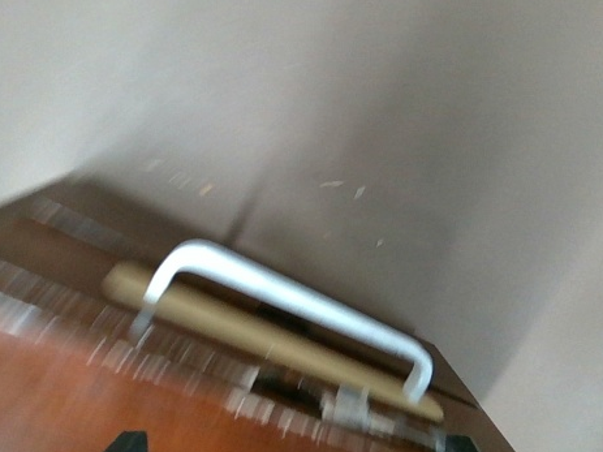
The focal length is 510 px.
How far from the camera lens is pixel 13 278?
0.210 metres

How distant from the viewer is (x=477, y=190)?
43.1 cm

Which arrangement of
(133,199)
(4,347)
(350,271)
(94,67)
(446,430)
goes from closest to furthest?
(4,347) < (446,430) < (94,67) < (133,199) < (350,271)

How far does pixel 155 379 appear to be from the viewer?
21.0cm

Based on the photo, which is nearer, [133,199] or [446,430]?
[446,430]

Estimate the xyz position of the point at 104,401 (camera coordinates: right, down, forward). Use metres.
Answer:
(-0.081, 0.073, 0.209)

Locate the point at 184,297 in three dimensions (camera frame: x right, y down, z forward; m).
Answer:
(-0.058, 0.036, 0.253)

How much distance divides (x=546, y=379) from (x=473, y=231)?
0.183 m

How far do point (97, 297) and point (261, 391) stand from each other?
0.272ft

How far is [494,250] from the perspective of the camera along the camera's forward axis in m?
0.446

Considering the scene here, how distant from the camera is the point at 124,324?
0.218 metres

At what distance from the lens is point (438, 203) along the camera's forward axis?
429 mm

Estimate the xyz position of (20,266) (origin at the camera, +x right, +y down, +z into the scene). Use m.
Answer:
(-0.117, 0.017, 0.215)

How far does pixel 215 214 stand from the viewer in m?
0.409

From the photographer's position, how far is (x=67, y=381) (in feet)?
0.674

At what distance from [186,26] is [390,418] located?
0.985 feet

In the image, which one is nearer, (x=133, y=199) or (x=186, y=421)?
(x=186, y=421)

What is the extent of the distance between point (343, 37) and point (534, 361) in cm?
35.2

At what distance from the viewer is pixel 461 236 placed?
17.29 inches

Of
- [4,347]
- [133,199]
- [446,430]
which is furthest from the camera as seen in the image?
[133,199]

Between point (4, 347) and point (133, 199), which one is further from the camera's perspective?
point (133, 199)

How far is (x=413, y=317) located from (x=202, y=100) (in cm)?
25.7

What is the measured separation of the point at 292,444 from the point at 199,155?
243 mm
